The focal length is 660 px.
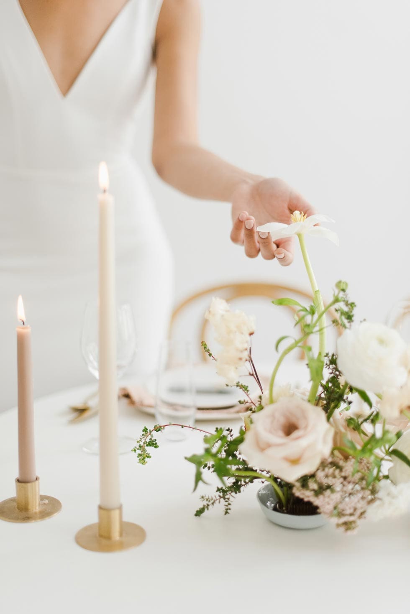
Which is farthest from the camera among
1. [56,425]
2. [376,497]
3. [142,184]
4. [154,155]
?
[142,184]

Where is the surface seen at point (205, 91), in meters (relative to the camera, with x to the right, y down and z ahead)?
(0.00, -1.02, 3.13)

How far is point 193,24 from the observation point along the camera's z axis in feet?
5.36

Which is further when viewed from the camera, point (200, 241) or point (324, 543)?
point (200, 241)

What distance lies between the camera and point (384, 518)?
739 millimetres

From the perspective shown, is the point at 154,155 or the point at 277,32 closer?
the point at 154,155

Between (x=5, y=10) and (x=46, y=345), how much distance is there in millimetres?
832

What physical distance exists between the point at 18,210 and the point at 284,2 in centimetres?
198

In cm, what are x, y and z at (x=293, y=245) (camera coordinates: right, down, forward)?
(15, -10, 109)

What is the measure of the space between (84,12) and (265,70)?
168 centimetres

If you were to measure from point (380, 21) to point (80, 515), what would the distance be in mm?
2992

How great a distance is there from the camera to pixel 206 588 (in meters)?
0.63

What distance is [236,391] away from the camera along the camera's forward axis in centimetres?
120

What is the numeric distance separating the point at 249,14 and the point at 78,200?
70.6 inches

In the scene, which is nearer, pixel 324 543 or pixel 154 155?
pixel 324 543

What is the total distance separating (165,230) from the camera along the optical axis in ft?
10.6

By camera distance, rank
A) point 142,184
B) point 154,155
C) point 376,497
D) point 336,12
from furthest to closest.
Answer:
point 336,12
point 142,184
point 154,155
point 376,497

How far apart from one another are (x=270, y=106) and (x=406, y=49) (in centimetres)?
69

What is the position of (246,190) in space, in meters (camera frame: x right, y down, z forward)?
(0.07, -0.20, 1.16)

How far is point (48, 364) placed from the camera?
69.1 inches

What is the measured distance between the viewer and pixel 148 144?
315 cm

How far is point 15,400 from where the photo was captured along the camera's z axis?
1.66 metres

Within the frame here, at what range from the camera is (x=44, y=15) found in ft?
5.20
